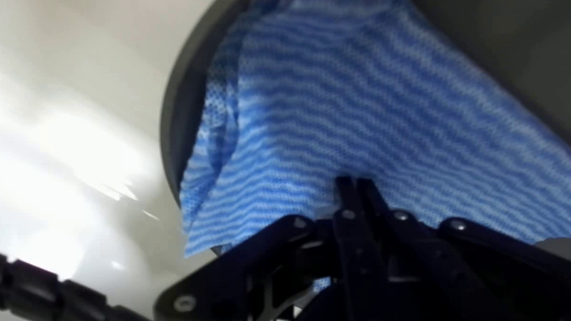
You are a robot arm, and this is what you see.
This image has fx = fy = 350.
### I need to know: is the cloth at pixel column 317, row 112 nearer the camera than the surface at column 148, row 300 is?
yes

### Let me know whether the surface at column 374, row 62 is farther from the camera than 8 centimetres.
yes

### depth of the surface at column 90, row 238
~26.0 centimetres

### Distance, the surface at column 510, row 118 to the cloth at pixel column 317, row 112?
~7.6 centimetres

